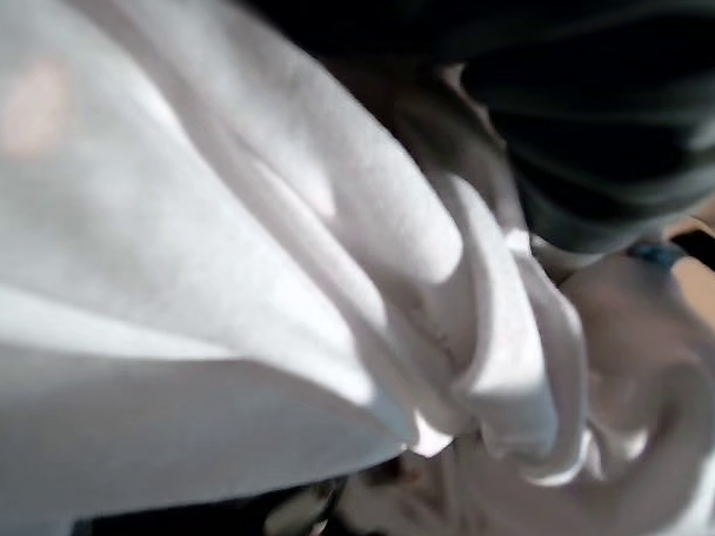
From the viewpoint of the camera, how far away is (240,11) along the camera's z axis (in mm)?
65

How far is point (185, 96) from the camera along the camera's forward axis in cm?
6.7

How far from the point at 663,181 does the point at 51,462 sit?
0.13m

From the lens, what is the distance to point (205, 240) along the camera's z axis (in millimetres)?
67

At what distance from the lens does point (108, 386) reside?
0.08m

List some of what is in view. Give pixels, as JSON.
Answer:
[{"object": "dark garment", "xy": [592, 122]}]

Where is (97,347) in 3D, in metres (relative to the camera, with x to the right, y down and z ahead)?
(-0.051, 0.016, 0.073)

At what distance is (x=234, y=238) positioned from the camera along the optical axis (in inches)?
2.67

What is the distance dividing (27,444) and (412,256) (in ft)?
0.29

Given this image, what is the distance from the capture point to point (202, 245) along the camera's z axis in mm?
67

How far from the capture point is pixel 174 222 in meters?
0.07

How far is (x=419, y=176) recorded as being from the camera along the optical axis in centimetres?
6.4

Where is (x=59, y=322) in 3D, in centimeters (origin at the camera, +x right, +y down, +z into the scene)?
(-5.5, 1.0, 6.9)

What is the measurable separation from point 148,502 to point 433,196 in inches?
3.53
